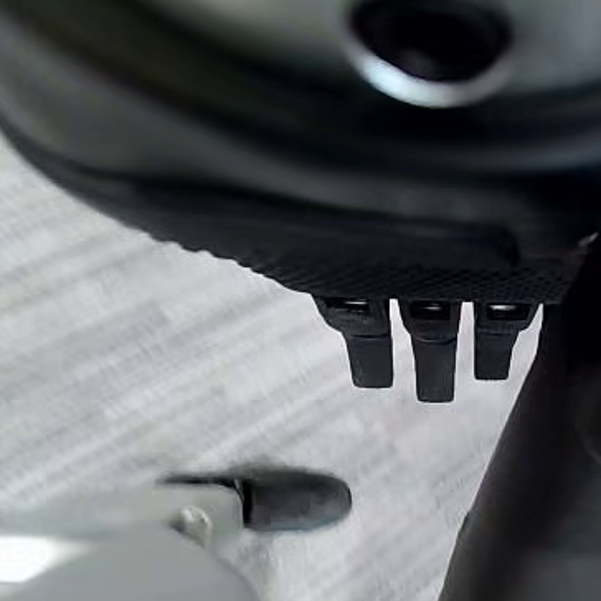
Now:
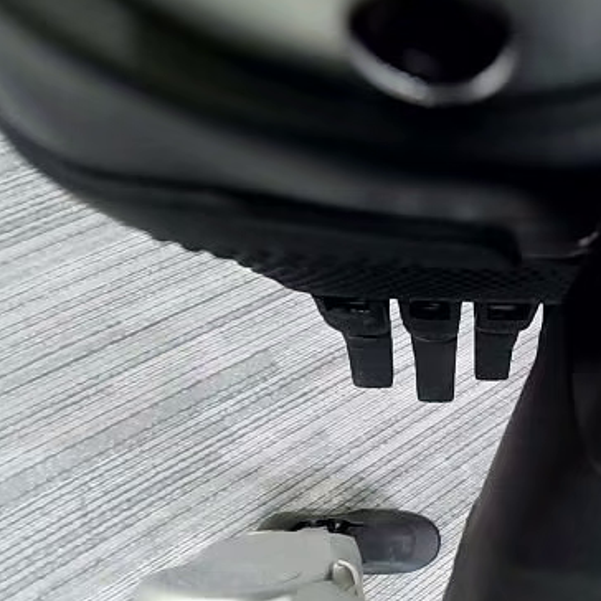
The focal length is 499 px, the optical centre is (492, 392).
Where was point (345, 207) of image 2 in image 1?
on the gripper
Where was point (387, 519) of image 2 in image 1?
[291, 475]
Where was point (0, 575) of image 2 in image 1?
out of view
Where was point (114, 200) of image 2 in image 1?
on the gripper
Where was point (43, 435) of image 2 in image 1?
out of view
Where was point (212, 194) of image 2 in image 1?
on the gripper
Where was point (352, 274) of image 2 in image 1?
on the gripper
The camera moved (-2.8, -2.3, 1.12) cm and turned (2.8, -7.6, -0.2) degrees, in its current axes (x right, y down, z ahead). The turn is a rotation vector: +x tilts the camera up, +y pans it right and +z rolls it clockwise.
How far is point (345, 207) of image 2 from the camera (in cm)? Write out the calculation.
Match in image 1: it moves with the camera, so can't triangulate
Estimated depth ≈ 6.0 cm
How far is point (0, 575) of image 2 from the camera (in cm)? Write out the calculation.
Match in image 1: out of view, so can't triangulate
Estimated depth ≈ 48.4 cm
